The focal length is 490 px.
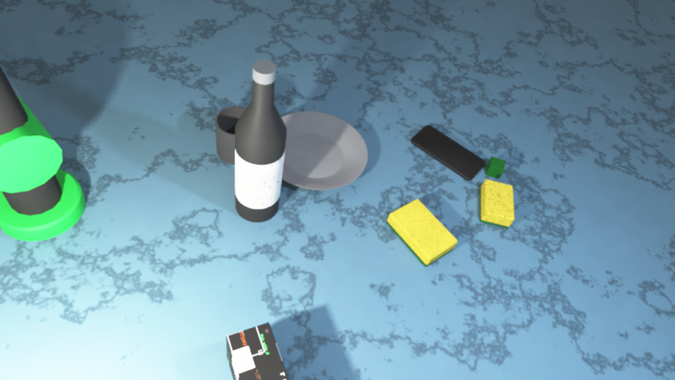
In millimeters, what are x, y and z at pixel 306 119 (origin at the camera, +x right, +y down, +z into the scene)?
(-64, -143, 1004)

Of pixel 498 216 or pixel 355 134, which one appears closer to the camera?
pixel 498 216

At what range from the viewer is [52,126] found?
91.0 cm

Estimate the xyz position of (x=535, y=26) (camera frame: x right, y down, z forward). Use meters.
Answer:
(0.568, -0.471, 1.417)

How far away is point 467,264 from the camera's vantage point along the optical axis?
0.865 meters

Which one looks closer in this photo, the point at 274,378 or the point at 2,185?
the point at 274,378

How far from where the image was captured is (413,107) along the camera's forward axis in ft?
3.630

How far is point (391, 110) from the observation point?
42.84 inches

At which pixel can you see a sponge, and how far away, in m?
(421, 232), 0.856 m

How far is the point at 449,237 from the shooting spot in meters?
0.860

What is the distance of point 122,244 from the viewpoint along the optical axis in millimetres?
784

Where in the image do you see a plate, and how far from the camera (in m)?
[322, 151], 0.972 m

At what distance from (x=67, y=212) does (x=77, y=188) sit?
47 mm

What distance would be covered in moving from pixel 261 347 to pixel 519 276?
47.9 cm

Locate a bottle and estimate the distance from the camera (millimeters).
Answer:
(259,149), 708 millimeters

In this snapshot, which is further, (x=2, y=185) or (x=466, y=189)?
(x=466, y=189)

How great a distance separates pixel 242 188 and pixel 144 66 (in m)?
0.452

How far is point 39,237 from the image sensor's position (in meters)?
0.756

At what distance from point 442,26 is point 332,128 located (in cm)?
54.8

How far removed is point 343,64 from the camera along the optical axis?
1.164 meters
